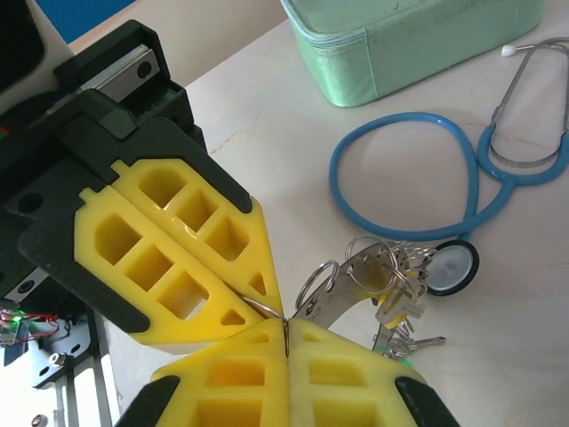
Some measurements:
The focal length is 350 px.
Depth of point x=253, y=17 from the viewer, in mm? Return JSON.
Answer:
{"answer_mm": 618}
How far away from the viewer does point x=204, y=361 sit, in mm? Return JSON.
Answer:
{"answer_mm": 69}
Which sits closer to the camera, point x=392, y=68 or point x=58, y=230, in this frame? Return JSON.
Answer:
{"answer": "point x=58, y=230"}
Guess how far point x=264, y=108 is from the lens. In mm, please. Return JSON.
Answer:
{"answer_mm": 465}
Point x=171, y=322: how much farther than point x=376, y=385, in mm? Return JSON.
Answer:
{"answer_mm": 29}
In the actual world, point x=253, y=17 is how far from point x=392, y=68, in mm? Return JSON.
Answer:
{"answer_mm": 358}
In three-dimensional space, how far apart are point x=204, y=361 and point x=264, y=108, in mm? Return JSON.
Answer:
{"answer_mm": 431}
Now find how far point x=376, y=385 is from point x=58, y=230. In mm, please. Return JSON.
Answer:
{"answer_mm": 82}
